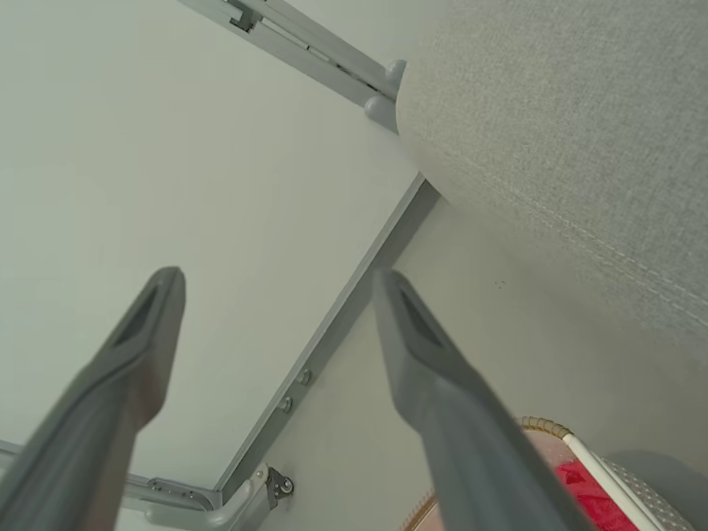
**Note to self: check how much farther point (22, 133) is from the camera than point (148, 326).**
Roughly 59.1 cm farther from the camera.

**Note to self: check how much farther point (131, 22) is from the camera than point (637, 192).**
Roughly 42.1 cm farther from the camera.

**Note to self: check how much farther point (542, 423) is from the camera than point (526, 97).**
Roughly 13.5 cm farther from the camera.

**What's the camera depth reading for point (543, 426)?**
Roughly 44.9 cm from the viewpoint.

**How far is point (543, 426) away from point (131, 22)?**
Best guess: 74.1 cm.

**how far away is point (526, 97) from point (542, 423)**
Roughly 28.0 cm.

